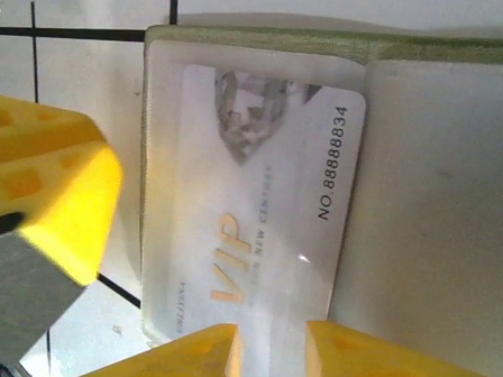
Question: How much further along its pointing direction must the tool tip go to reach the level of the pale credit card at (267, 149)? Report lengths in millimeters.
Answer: 32 mm

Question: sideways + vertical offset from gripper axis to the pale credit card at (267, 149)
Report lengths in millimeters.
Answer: 1 mm to the left, 31 mm up

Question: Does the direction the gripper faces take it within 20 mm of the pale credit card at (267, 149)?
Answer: No

